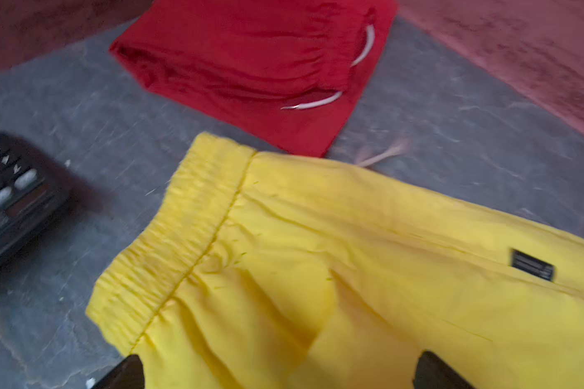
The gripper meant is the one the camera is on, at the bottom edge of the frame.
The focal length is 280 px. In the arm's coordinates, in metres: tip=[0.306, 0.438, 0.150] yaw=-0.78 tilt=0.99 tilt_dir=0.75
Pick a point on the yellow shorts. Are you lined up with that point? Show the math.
Yellow shorts: pixel (356, 306)
Going straight down, the gripper lands at: (266, 377)
Offset right in the image ≈ 0.065 m
Offset up in the image ≈ 0.042 m
Image right, in the arm's axes = (cos(yaw), sin(yaw)) = (cos(-0.78), sin(-0.78)) = (0.711, -0.703)
Image up, in the arm's axes = (-sin(yaw), cos(yaw)) = (0.703, 0.711)
Move = offset right · image right + offset up · image up = 0.065 · (0.711, -0.703) + 0.042 · (0.703, 0.711) = (0.076, -0.016) m
Goal = tip + move = (0.306, 0.438) + (0.076, -0.016) = (0.382, 0.422) m
Distance to move = √(0.076² + (-0.016)²) = 0.078 m
Lined up (within 0.02 m)? 0.078 ≥ 0.02, so no
